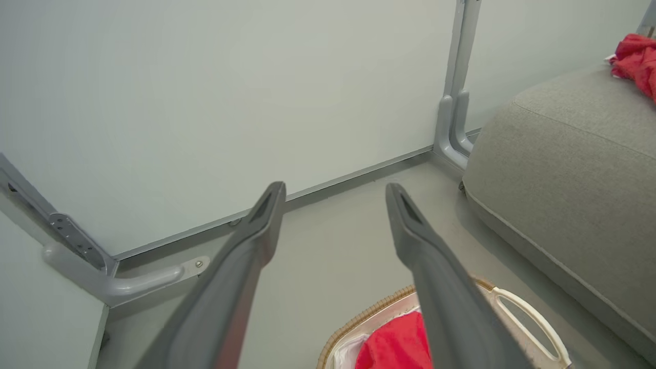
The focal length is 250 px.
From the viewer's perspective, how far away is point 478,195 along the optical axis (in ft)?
1.790

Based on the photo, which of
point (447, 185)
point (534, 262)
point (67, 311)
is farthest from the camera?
point (447, 185)

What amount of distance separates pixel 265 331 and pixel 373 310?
27.2cm

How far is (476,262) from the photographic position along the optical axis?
576 millimetres

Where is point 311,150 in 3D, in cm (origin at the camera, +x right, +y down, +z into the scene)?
(-4.6, -11.4, 65.7)

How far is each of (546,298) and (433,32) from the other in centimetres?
65.5

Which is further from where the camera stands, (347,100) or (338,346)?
(347,100)

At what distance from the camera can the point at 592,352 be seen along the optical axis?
0.409 metres

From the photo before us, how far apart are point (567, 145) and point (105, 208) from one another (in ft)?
2.927

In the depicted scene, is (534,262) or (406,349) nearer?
(406,349)

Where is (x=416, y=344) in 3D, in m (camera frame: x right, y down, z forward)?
(0.121, 0.211, 0.339)

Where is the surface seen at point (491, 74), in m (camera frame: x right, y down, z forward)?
(0.502, -0.372, 0.751)

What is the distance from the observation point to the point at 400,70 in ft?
2.048

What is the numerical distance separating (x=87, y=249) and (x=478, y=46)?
1135 millimetres

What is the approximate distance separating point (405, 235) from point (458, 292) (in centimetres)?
2.7

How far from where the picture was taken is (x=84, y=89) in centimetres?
40.4

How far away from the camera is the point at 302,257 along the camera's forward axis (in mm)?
645

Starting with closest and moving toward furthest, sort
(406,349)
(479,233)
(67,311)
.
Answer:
(406,349) < (67,311) < (479,233)

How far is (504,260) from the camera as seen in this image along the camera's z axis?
566mm

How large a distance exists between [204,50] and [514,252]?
790 mm

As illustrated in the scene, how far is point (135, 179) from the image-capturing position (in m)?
0.522

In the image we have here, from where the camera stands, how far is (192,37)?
0.427m
